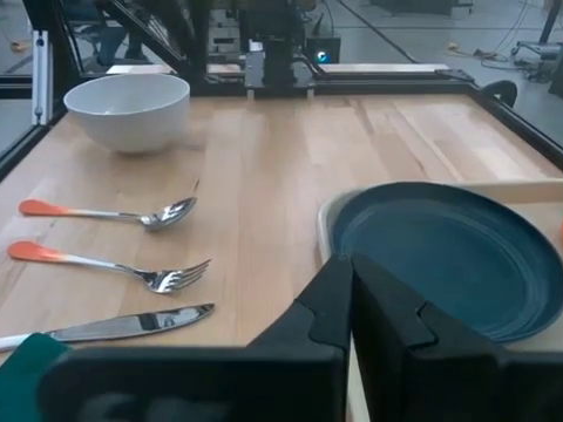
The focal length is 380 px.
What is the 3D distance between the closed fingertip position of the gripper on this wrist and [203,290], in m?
0.244

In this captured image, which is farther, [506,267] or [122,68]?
[122,68]

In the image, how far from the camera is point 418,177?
471 millimetres

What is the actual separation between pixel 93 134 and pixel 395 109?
0.466m

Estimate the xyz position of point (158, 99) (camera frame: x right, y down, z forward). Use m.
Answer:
(-0.176, -0.162, 0.564)

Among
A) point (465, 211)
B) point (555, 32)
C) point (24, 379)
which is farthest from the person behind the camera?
point (555, 32)

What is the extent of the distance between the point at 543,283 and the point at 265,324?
22.9cm

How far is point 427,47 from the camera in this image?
3.520m

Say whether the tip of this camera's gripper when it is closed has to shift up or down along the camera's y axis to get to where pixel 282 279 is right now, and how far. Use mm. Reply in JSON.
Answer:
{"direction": "down", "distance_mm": 43}

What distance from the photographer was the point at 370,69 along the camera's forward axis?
0.771 meters

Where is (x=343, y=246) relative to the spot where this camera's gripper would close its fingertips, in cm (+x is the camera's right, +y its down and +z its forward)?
(3.7, 1.4, 23.4)

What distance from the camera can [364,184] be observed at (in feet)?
1.512

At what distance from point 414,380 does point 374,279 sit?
0.098ft

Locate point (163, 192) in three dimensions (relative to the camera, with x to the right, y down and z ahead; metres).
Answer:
(-0.135, -0.021, 0.452)

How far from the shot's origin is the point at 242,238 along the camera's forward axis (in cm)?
38.5

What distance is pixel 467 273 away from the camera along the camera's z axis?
321 mm

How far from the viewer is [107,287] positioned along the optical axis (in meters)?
0.336

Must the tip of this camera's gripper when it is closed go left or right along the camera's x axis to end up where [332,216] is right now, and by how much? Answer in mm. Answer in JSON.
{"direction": "right", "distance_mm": 33}

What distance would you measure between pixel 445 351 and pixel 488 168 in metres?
0.507

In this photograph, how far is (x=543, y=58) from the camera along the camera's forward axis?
129.04 inches

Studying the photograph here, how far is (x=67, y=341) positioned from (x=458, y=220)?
14.00 inches

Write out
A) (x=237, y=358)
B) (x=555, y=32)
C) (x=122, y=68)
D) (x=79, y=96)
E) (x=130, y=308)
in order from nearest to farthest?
(x=237, y=358) → (x=130, y=308) → (x=79, y=96) → (x=122, y=68) → (x=555, y=32)

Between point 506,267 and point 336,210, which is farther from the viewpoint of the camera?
point 336,210

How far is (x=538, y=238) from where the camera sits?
0.322 m

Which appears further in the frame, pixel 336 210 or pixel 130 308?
pixel 336 210

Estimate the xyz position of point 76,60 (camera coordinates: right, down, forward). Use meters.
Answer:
(-0.349, -0.258, 0.674)

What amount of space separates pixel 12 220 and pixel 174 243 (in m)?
0.180
